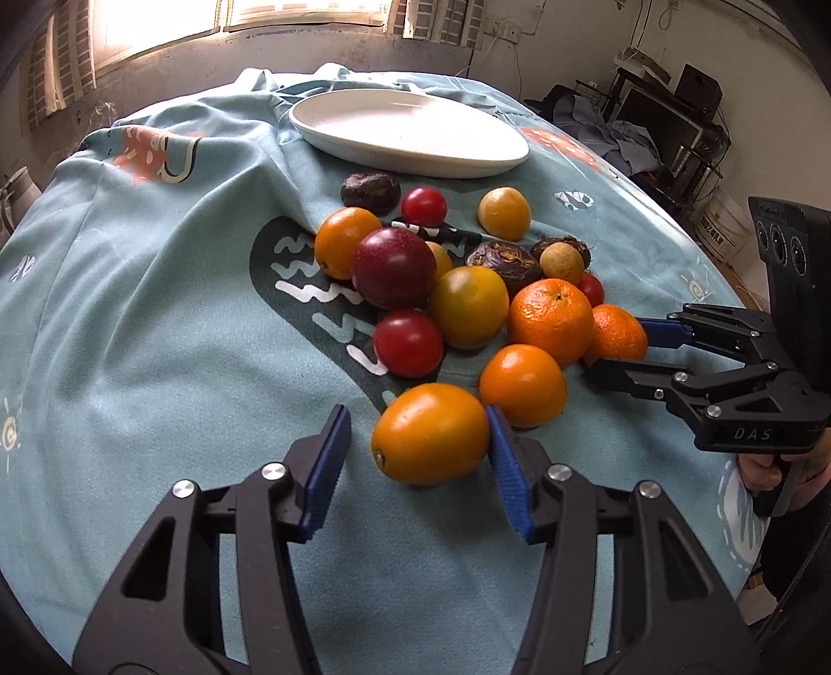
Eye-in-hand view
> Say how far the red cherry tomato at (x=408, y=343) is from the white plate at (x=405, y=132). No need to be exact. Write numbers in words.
Twenty-nine centimetres
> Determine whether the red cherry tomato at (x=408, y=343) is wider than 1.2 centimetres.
Yes
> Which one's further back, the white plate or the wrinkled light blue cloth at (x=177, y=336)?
The white plate
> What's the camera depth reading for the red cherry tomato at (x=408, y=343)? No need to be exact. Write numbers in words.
Thirteen centimetres
